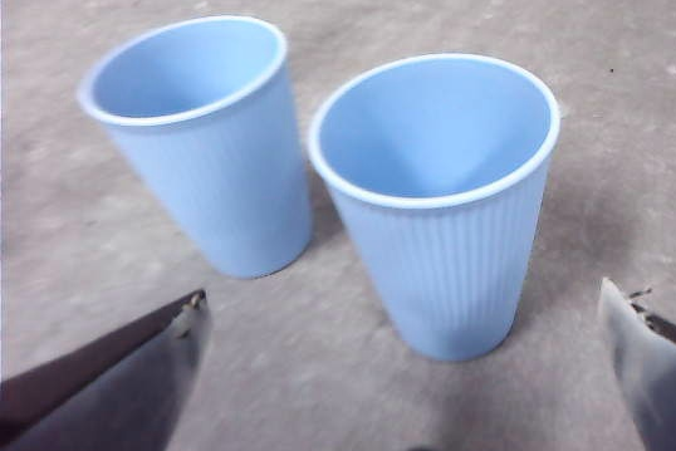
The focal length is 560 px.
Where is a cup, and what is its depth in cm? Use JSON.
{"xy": [431, 148], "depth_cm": 23.6}
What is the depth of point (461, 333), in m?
0.220
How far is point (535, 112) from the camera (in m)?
0.194
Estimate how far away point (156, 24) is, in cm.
50.7
